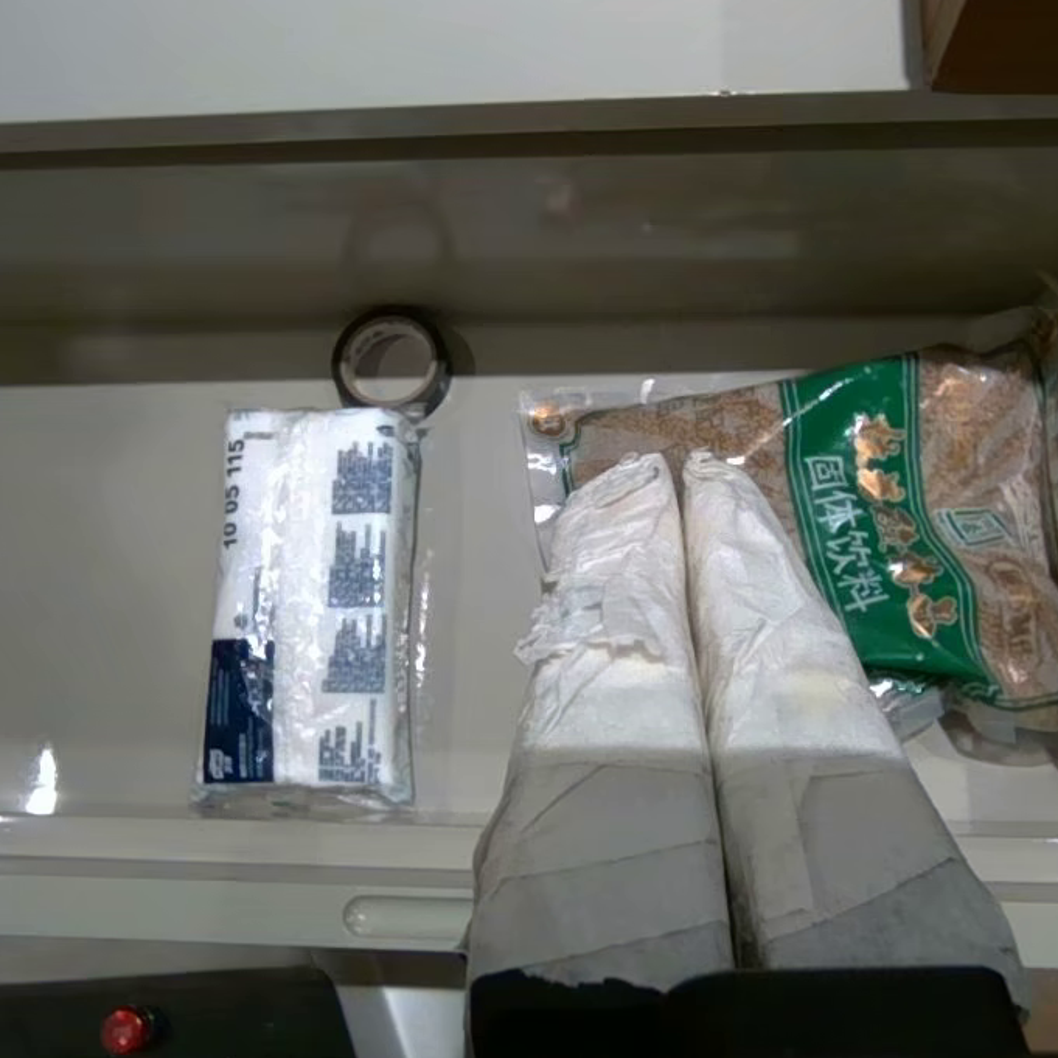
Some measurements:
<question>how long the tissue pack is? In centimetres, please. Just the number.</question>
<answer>17.9</answer>
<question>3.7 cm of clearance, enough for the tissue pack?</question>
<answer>no</answer>
